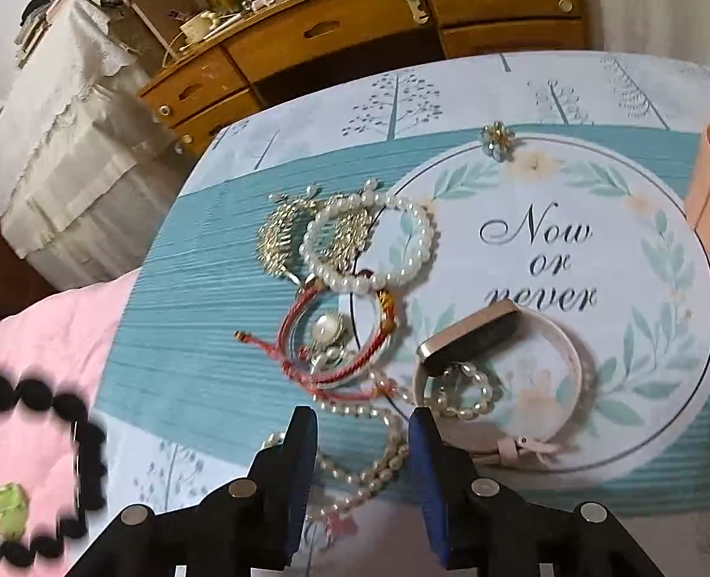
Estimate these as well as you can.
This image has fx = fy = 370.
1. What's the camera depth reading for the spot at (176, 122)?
37.6 in
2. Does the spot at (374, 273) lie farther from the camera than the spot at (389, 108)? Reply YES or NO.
NO
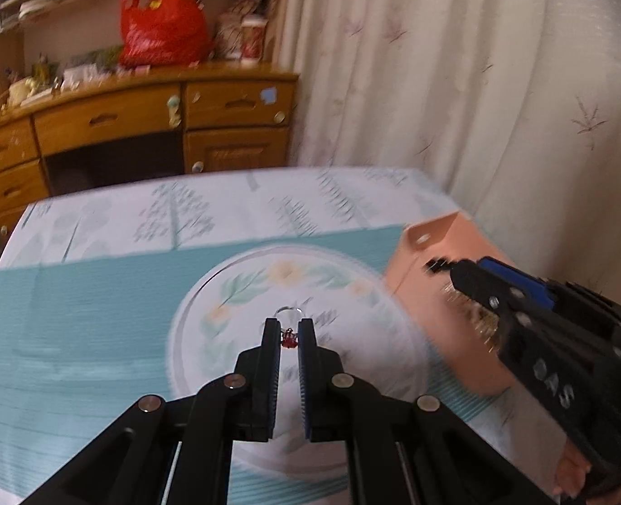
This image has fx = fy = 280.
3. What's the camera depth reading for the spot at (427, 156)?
19.6 in
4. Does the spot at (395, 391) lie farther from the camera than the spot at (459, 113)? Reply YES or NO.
NO
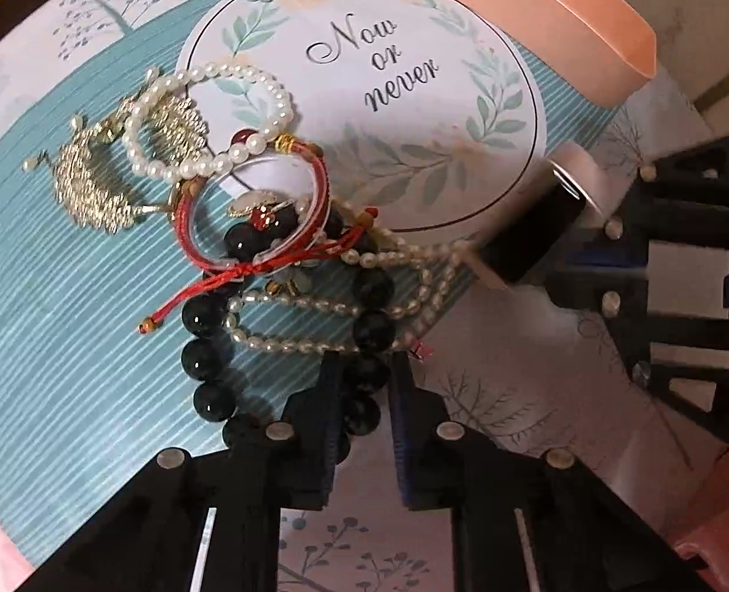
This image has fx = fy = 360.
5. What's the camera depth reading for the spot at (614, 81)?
6.3 in
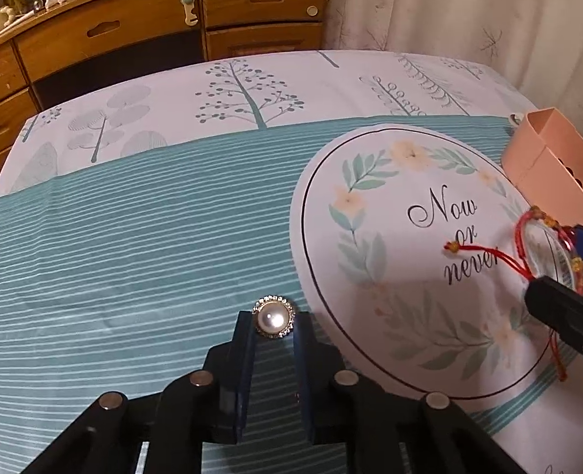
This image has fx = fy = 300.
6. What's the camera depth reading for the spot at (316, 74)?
10.2 in
